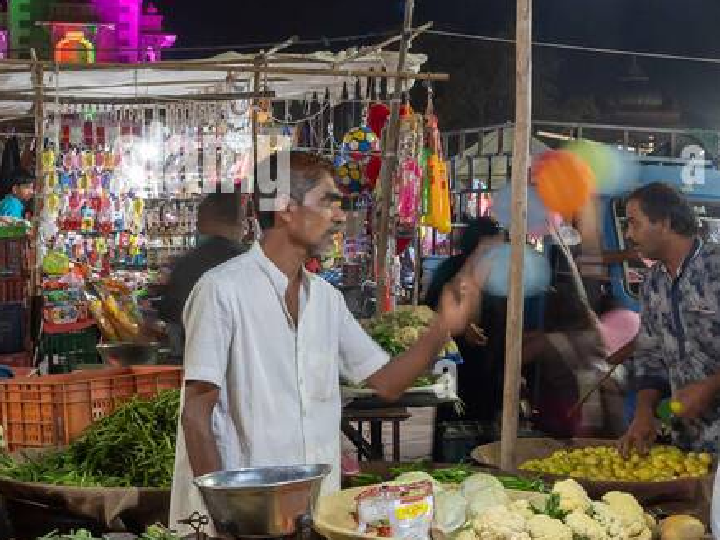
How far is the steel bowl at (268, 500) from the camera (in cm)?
346.9
